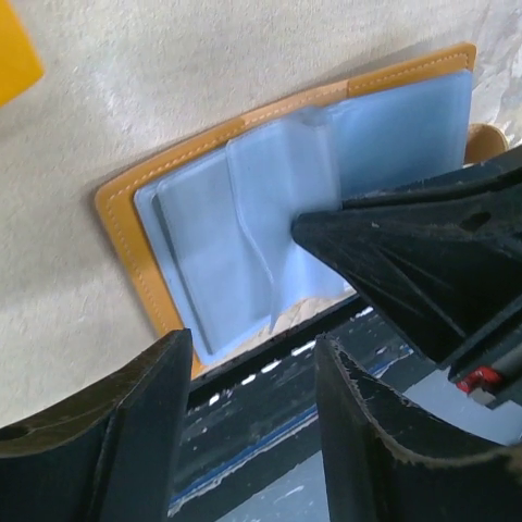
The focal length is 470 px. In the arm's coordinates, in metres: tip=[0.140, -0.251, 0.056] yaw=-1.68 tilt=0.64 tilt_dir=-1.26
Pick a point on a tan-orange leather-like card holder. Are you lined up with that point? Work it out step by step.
Tan-orange leather-like card holder: at (450, 60)
Spot straight below the gripper: (191, 276)
Offset right in the picture: about 0.121 m
Offset up in the picture: about 0.067 m
Picture right, in the arm's axes = (cos(yaw), sin(yaw)) = (cos(-1.68), sin(-1.68)) = (-0.109, -0.994)
Picture up, in the arm's axes = (-sin(yaw), cos(yaw)) = (0.994, -0.109)
Move = offset right * picture right + offset up * picture up = 0.121 * (-0.109, -0.994) + 0.067 * (0.994, -0.109) = (0.053, -0.128) m
New position = tip + move = (0.140, -0.251) + (0.053, -0.128) = (0.193, -0.379) m
Length of the move = sqrt(0.053^2 + (-0.128)^2) = 0.139 m
Lined up (within 0.02 m)? 0.139 >= 0.02, so no
